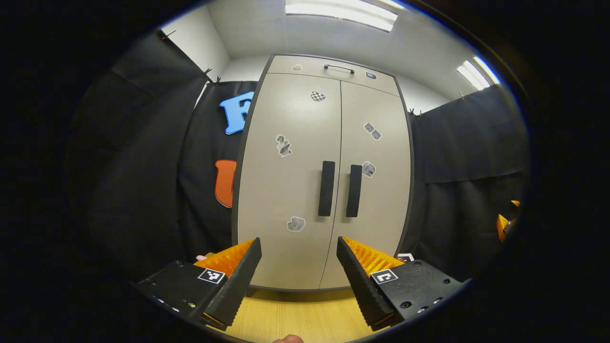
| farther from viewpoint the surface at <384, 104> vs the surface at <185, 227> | the surface at <185, 227> |
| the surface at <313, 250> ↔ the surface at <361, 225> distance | 15.1cm |
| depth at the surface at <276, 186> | 36.1cm |
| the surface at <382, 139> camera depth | 39.2cm |
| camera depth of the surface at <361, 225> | 37.3cm |
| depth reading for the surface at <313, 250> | 35.5cm |
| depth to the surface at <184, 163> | 69.3cm |
